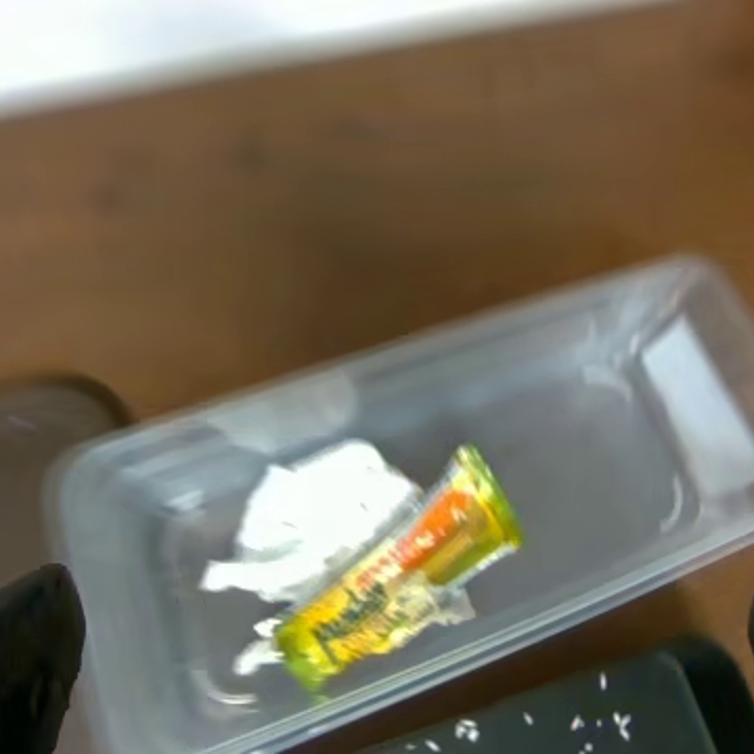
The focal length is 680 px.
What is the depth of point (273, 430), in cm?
33.7
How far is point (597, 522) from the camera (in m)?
0.38
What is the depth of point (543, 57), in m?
0.51
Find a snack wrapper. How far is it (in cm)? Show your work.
Location: (396, 595)
Edges: (307, 686), (504, 494)
Size in pixels = sqrt((504 - 307)^2 + (686 - 494)^2) = 275 px
Real size ≈ 13.0 cm
Distance = focal length * real size / size in pixels = 680 * 13.0 / 275 = 32.1 cm
